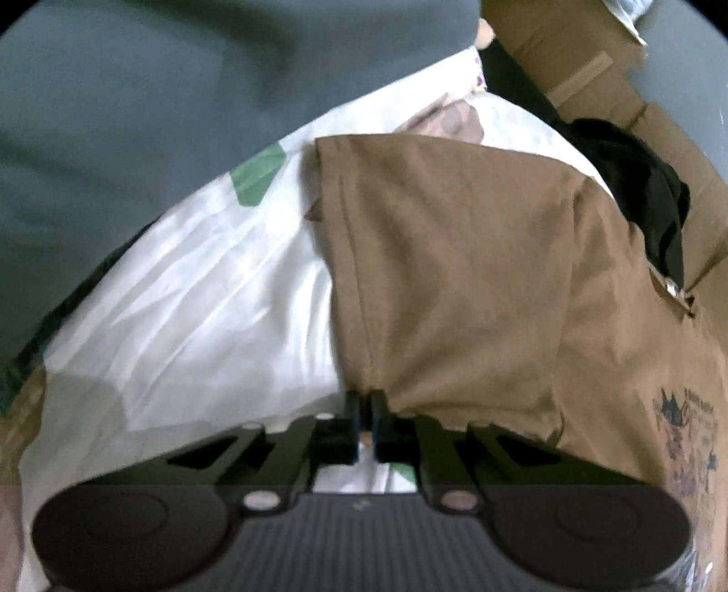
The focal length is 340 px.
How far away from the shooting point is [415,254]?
0.576 ft

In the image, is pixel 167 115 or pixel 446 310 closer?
pixel 167 115

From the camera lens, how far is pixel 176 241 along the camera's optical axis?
15.9 cm

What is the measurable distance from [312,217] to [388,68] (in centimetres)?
12.1

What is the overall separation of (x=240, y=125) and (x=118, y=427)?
161 mm

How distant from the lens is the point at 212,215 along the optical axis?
0.567ft

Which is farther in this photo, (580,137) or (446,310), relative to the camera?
(580,137)

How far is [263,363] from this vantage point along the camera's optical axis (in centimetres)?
15.0

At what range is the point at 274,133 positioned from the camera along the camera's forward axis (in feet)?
0.588

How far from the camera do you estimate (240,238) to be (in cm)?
17.5

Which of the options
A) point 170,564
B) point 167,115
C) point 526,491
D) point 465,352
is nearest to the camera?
point 170,564

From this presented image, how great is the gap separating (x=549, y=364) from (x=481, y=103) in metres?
0.233

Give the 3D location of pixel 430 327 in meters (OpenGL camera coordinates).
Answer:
(0.033, -0.004, -0.161)

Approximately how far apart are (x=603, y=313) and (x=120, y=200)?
0.313 metres

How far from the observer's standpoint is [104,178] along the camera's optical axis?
97mm

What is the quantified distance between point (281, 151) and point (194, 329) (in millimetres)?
123

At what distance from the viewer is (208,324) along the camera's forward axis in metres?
0.152

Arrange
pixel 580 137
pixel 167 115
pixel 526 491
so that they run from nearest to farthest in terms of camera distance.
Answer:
pixel 526 491, pixel 167 115, pixel 580 137

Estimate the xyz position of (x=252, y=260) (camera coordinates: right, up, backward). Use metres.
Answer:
(-0.058, 0.032, -0.173)

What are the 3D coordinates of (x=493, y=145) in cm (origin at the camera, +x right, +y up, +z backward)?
(10.4, 13.8, -22.8)

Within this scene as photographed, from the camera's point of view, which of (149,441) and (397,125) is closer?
(149,441)

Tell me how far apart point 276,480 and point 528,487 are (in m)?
0.056

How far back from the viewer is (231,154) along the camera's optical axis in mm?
163
